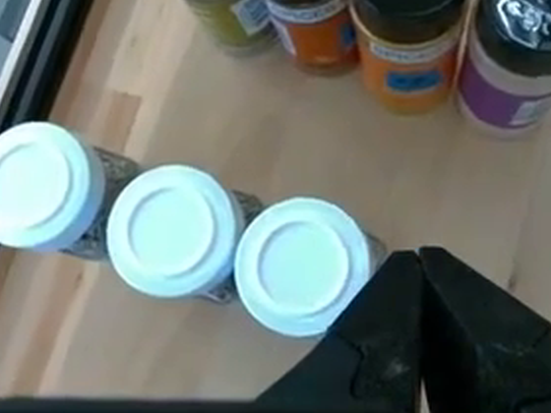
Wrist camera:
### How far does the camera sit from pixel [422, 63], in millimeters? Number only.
250

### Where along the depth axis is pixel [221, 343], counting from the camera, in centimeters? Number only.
32.0

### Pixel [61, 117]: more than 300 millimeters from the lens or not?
Yes.

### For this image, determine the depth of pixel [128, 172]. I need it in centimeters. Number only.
25.7

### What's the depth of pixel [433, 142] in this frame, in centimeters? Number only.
31.2

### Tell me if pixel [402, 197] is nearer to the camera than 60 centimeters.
Yes.

